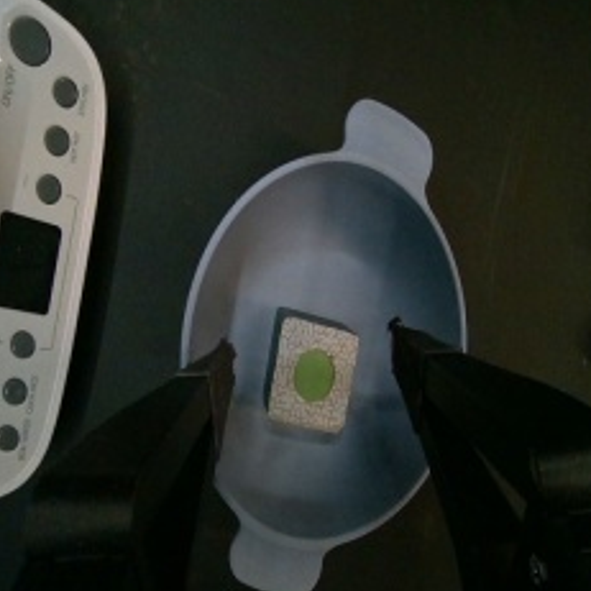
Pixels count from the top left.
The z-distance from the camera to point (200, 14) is 18 centimeters.
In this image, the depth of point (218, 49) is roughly 18 centimeters.
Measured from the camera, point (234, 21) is 18 centimeters away.
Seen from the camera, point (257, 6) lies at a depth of 18 centimeters.
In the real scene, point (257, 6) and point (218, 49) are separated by 2 centimeters, point to point.
